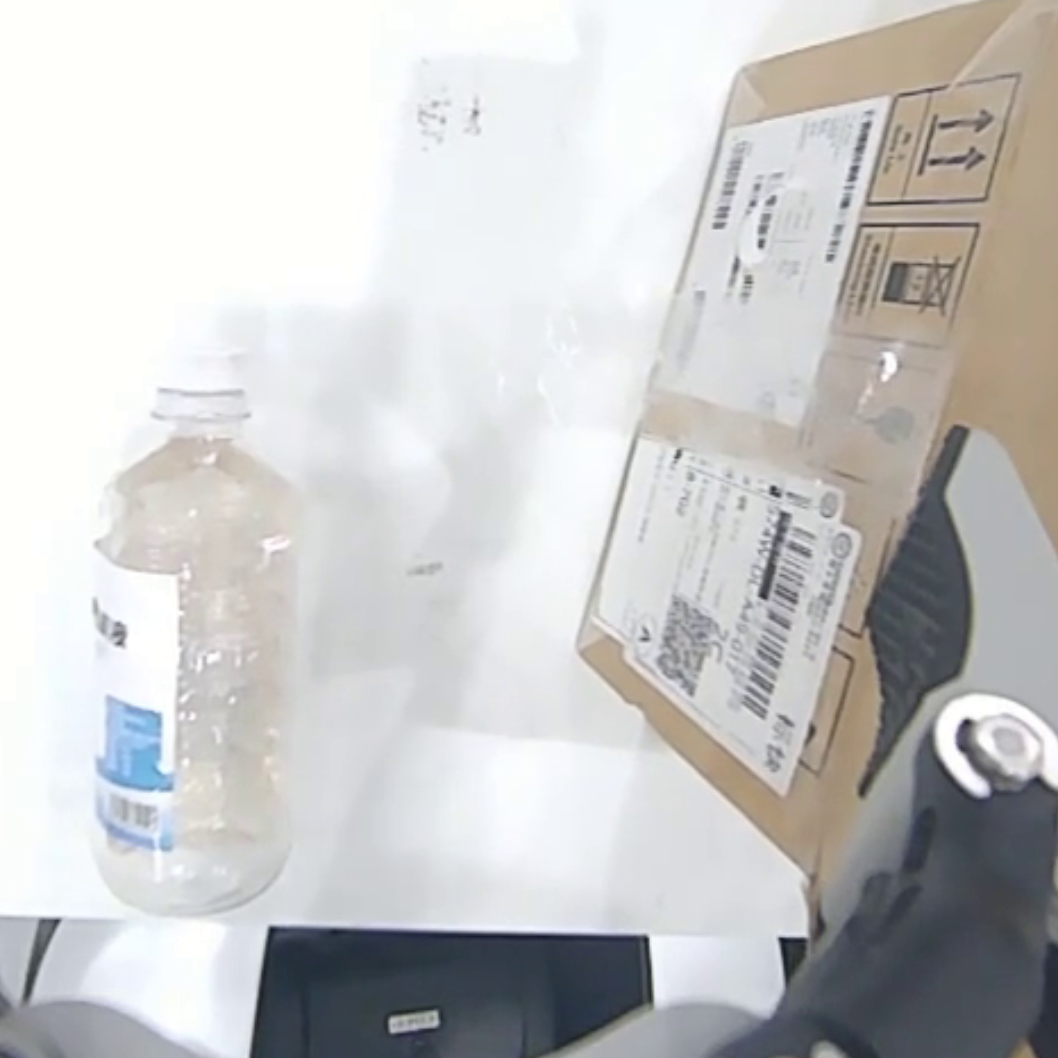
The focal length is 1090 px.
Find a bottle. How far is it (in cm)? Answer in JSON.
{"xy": [196, 527], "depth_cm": 34.0}
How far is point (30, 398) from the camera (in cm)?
36.9
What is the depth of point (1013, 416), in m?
0.233
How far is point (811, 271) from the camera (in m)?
0.333
